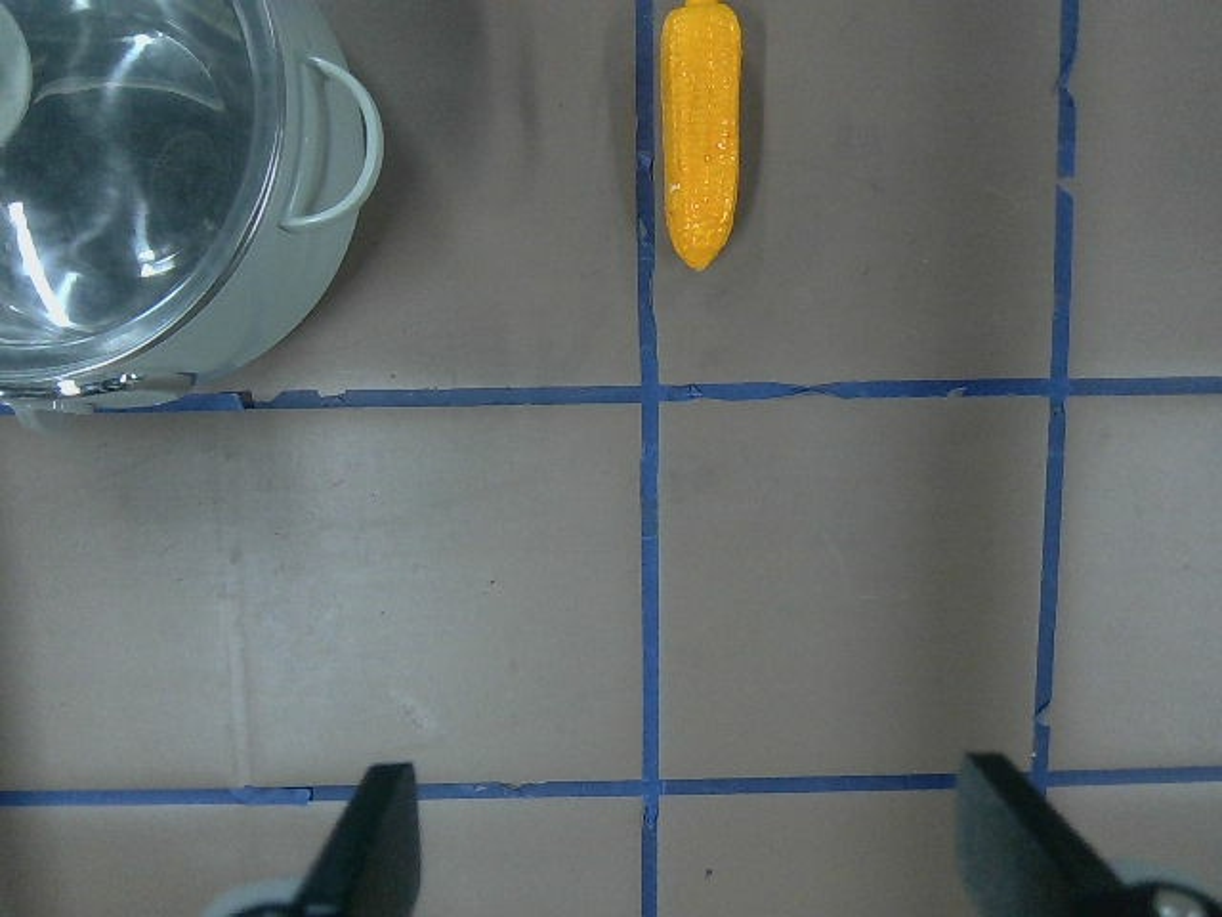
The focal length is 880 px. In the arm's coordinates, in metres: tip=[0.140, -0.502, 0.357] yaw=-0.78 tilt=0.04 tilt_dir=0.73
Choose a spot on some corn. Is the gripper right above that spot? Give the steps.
Corn: pixel (701, 37)
Going straight down, the gripper lands at: (636, 524)
Offset right in the image ~ 0.036 m
Offset up in the image ~ 0.259 m
Image right, in the arm's axes = (cos(yaw), sin(yaw)) = (cos(-0.78), sin(-0.78)) = (0.711, -0.703)
Image up, in the arm's axes = (-sin(yaw), cos(yaw)) = (0.703, 0.711)
Move = offset right * image right + offset up * image up = 0.036 * (0.711, -0.703) + 0.259 * (0.703, 0.711) = (0.208, 0.159) m
Target = tip + move = (0.140, -0.502) + (0.208, 0.159) = (0.348, -0.343) m
Length of the move = sqrt(0.208**2 + 0.159**2) = 0.262 m
Lined up (within 0.02 m)? 0.262 >= 0.02, so no
